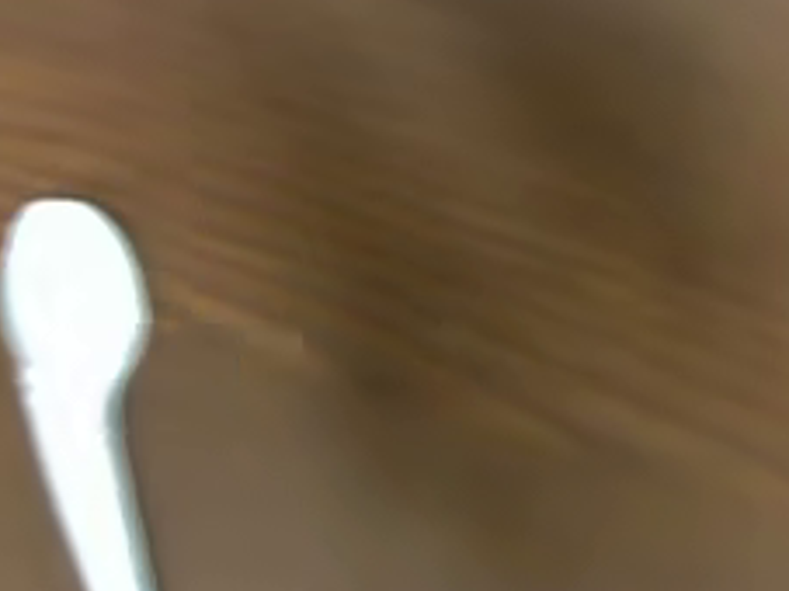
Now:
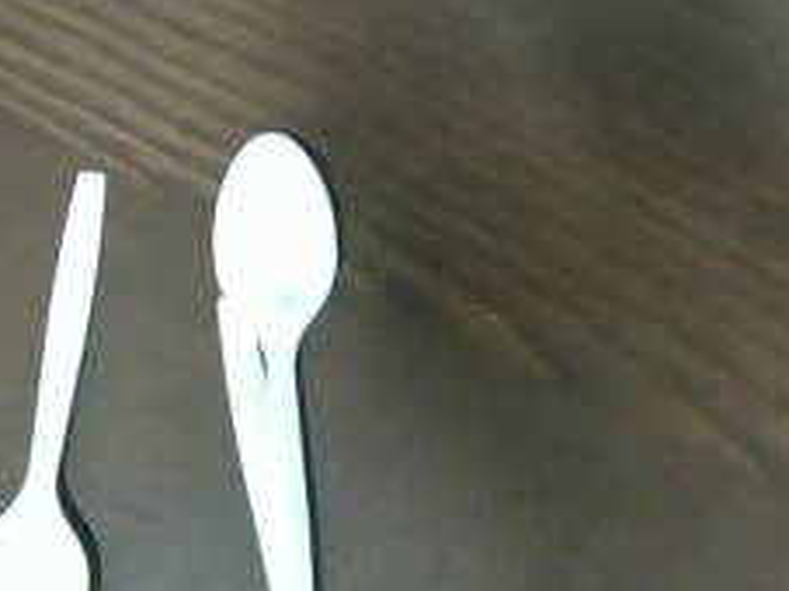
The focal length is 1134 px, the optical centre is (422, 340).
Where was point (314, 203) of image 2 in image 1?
[110, 258]
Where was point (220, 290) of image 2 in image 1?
[16, 357]
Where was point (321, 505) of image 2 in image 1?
[152, 550]
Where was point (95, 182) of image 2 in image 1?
out of view
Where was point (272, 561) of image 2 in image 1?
out of view
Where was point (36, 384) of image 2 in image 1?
out of view
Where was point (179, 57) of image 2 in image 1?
out of view
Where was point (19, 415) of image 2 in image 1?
out of view
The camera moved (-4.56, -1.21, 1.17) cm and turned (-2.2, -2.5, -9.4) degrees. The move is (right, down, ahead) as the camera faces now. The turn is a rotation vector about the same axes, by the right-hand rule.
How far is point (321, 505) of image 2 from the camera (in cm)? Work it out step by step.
Same point in image 1: (152, 550)
Lens distortion: small
Without the rotation = (152, 550) rotated by (2.2, 2.5, 9.4) degrees = (178, 462)
Shift in x = 178 - 321 = -143 px
Pixels from centre = 178 - 422 = -244 px
Depth = (focal length * move right - pixels from centre * move ahead) / shift = (1134 * (-4.56) - (-244) * 1.17) / (-143) = (-5171.04 - (-285.48)) / (-143) = -4885.56 / (-143) = 34.2 cm
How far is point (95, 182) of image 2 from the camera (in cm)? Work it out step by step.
Same point in image 1: out of view, so can't triangulate
Depth by eye: about 36.0 cm
